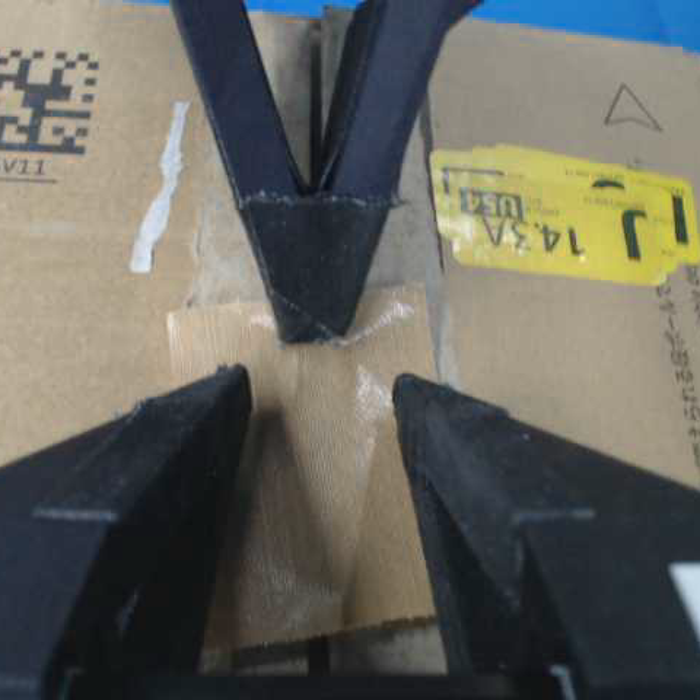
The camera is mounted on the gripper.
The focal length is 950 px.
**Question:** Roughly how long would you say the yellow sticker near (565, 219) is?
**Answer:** About 2.4 in.

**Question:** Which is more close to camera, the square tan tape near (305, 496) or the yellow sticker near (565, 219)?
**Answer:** The square tan tape is nearer the lens.

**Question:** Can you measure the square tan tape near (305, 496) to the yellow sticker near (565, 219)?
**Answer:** Close to 3.5 in.

